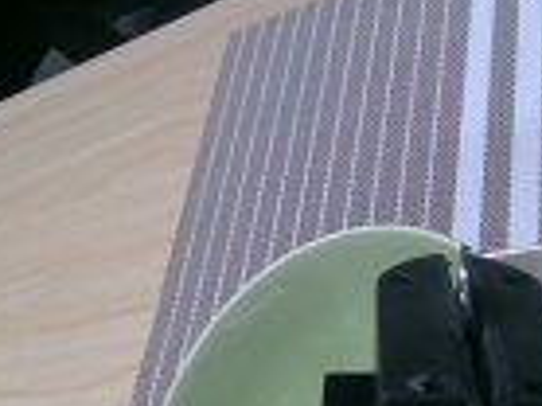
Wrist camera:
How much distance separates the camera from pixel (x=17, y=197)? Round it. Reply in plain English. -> Approximately 21 inches.
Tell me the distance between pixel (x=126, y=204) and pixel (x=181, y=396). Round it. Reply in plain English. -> Somewhere around 9 inches.
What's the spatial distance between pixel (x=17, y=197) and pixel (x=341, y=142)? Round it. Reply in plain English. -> They're about 10 inches apart.
